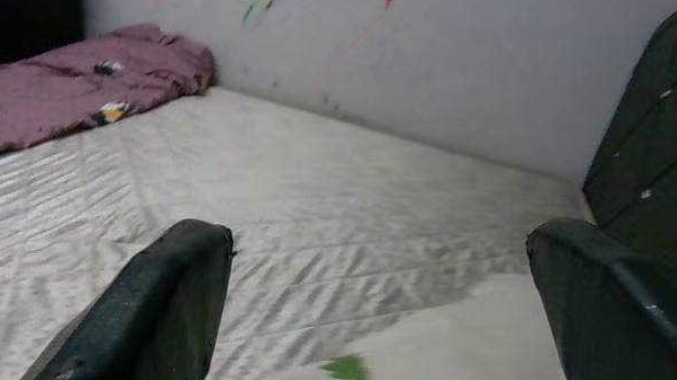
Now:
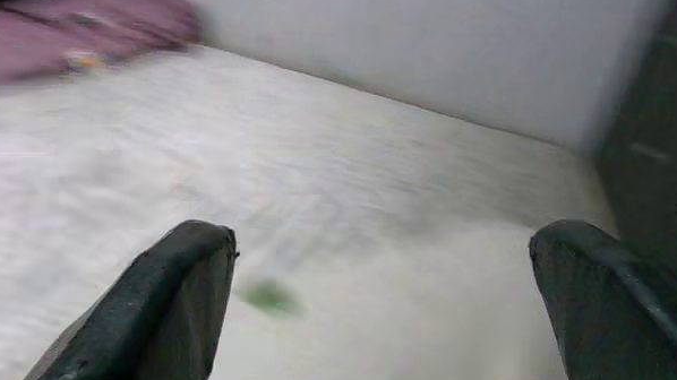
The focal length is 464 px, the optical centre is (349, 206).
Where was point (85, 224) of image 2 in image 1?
hidden
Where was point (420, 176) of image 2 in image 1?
[435, 219]
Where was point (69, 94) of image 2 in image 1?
[105, 149]
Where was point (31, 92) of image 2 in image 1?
[70, 148]
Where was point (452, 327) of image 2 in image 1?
out of view
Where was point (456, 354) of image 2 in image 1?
out of view
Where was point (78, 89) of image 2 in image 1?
[112, 143]
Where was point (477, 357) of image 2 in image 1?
out of view
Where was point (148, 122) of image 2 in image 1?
[181, 174]
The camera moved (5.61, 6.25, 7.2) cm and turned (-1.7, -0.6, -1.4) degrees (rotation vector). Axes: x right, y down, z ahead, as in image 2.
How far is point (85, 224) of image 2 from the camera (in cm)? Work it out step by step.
In image 1: hidden, so can't triangulate
Depth ≈ 63.3 cm
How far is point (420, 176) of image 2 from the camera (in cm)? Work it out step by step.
In image 1: (435, 219)
Lens distortion: small
Corrected for the turn = (435, 219) rotated by (1.7, 0.6, 1.4) degrees = (440, 207)
Disparity in y = 207 - 176 = 31 px
Pixels from centre = 207 - 206 = 1 px
Depth = (focal length * move down - pixels from centre * move ahead) / disparity = (464 * 6.25 - 1 * 7.2) / 31 = (2900 - 7.2) / 31 = 2892.8 / 31 = 93.3 cm
